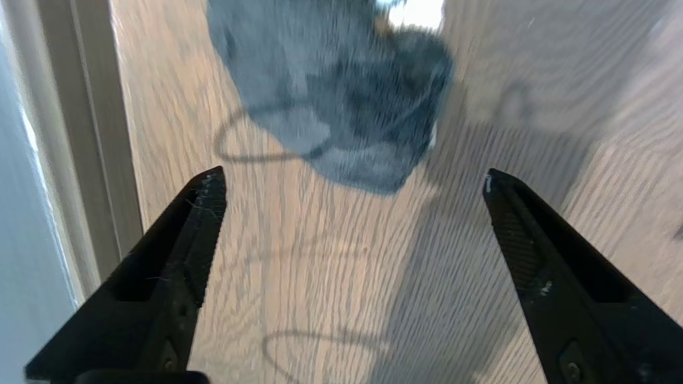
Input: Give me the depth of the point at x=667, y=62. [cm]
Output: around 22.2 centimeters
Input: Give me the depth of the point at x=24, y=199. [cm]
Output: around 24.8 centimeters
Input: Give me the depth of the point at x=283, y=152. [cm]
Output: around 29.4 centimeters
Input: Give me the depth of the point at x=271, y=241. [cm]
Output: around 33.9 centimeters
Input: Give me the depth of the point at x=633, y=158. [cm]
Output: around 25.0 centimeters
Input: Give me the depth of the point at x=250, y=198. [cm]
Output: around 31.9 centimeters
